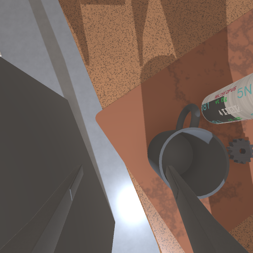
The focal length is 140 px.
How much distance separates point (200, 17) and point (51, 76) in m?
1.275

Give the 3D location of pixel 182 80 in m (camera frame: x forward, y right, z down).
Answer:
(0.242, 0.099, -0.081)

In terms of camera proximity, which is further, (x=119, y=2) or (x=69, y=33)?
(x=69, y=33)

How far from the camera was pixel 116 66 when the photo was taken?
0.802 ft

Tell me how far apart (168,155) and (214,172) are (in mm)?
72

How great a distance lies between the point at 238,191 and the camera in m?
0.228

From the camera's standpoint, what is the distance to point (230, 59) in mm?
246

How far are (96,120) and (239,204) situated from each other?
277mm

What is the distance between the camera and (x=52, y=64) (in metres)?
1.222

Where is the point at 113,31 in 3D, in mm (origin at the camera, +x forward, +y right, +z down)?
(249, -23, -172)

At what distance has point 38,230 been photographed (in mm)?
69

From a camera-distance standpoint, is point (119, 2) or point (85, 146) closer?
point (119, 2)

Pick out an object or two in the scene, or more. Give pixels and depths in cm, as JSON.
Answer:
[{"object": "gear", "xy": [244, 152], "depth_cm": 22.6}, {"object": "mug", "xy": [191, 155], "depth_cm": 22.8}, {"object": "can", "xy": [230, 102], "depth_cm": 17.0}]

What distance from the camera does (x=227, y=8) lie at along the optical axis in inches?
10.03

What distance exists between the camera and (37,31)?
1.245 metres

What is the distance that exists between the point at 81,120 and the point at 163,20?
3.447 ft

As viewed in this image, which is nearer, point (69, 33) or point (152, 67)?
point (152, 67)

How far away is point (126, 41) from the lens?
0.248 m
